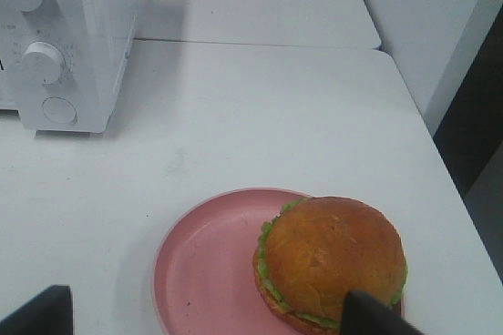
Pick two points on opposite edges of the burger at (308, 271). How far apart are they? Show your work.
Real span ≈ 11.2 cm
Edge pixels: (262, 296), (393, 228)
Span in pixels = √((393 - 262)² + (296 - 228)²) = 148 px
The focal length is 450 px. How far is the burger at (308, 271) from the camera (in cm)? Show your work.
Depth = focal length · real span / span in pixels = 450 · 11.2 / 148 = 34.1 cm
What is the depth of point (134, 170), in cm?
50.0
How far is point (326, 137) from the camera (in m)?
0.548
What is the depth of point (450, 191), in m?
0.491
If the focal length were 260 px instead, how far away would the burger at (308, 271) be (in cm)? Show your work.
Depth = focal length · real span / span in pixels = 260 · 11.2 / 148 = 19.7 cm
